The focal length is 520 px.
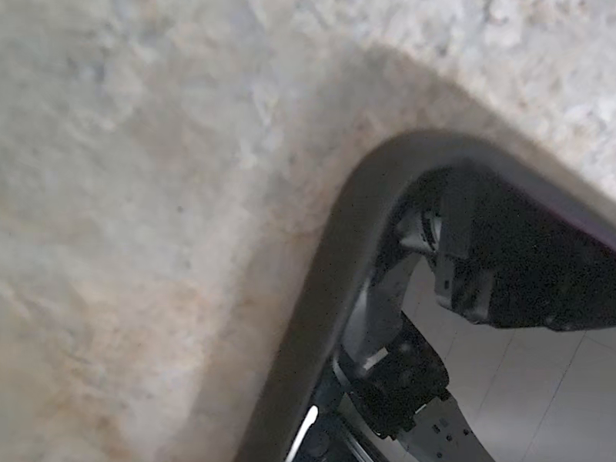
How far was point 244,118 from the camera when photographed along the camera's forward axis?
0.07 meters

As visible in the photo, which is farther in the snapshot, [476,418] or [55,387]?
[476,418]

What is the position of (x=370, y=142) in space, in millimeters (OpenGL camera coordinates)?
(8, 10, -74)

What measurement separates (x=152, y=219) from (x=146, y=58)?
0.053 ft

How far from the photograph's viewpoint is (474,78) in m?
0.08

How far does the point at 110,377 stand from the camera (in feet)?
0.21

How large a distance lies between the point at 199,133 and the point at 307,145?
0.047ft

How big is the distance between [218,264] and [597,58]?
67 millimetres

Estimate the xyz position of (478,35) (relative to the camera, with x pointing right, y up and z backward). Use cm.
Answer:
(2.3, 2.4, -7.9)

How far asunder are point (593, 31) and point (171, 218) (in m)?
0.07

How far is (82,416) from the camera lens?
62 millimetres

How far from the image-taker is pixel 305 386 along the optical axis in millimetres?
70

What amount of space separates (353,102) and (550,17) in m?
0.03

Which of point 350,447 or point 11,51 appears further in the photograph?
point 350,447

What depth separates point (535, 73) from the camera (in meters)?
0.09

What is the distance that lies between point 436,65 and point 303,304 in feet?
0.12

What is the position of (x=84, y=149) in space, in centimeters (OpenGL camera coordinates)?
(-2.5, 0.8, -5.8)

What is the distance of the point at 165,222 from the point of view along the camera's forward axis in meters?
0.06

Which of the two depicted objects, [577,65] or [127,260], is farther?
[577,65]

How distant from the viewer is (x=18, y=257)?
2.21 inches

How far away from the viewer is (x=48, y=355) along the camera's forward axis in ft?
0.19
